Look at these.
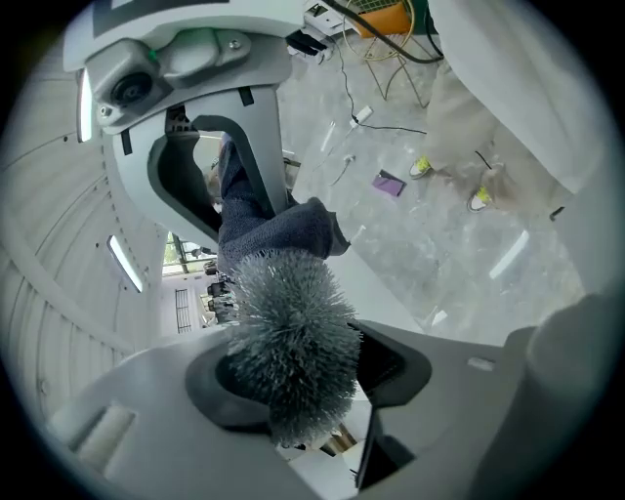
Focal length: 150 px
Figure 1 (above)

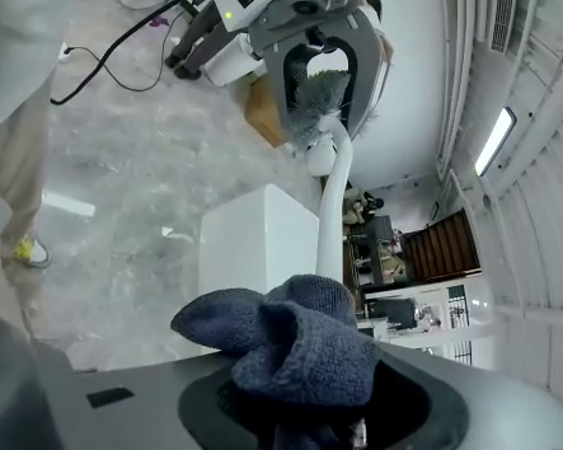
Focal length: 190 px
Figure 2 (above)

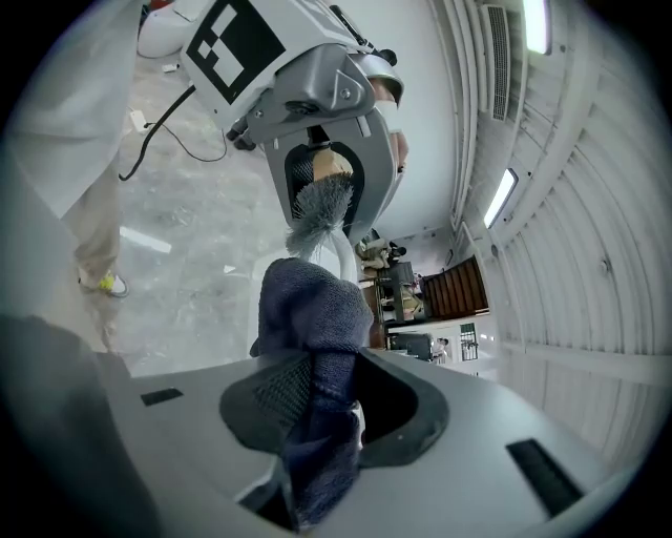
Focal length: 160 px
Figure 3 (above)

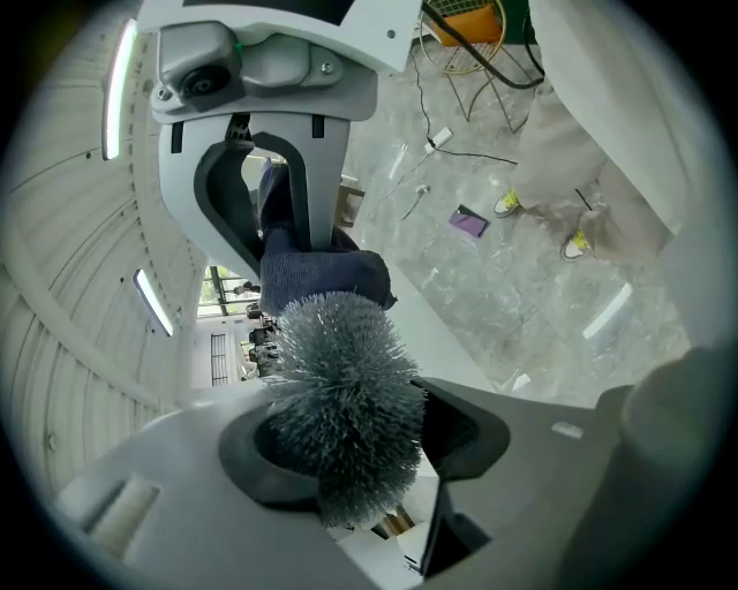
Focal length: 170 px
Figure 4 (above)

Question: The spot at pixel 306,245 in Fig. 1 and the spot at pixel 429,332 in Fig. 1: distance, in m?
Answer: 1.189 m.

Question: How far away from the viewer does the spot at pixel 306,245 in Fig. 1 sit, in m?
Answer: 0.083 m.

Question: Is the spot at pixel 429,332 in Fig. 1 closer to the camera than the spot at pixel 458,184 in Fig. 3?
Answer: Yes.

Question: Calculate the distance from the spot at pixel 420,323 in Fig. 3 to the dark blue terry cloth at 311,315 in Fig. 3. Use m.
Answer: 4.041 m.

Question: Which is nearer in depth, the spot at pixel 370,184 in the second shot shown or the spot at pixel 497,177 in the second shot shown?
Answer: The spot at pixel 497,177 in the second shot shown.

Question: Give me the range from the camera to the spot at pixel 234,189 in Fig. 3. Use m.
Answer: 1.134 m.

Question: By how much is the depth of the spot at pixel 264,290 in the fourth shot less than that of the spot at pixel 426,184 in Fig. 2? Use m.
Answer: 3.690 m.

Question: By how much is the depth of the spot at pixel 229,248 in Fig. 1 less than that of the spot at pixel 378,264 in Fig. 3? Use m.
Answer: 3.353 m.

